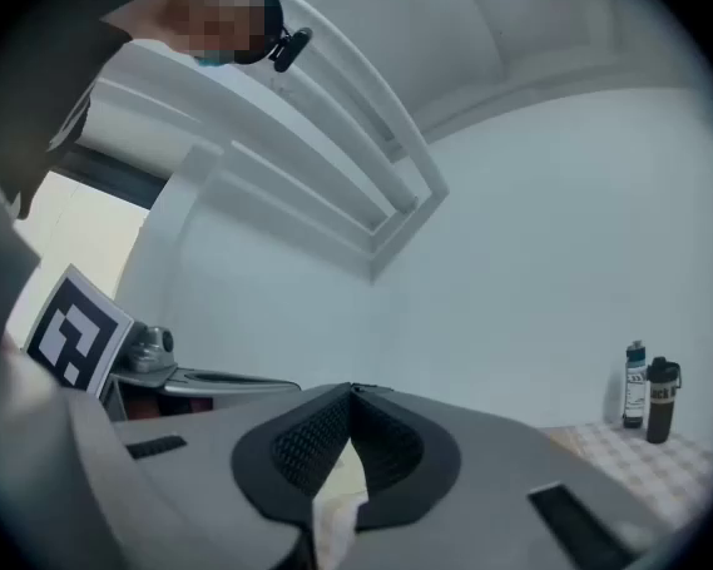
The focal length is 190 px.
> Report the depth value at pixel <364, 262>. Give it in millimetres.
1146 millimetres.
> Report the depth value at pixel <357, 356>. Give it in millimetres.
935 millimetres.
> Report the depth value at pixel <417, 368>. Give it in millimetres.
818 millimetres.
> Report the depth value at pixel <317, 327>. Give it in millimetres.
790 millimetres.
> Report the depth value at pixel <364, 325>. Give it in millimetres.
1021 millimetres.
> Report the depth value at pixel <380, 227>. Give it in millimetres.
1251 millimetres.
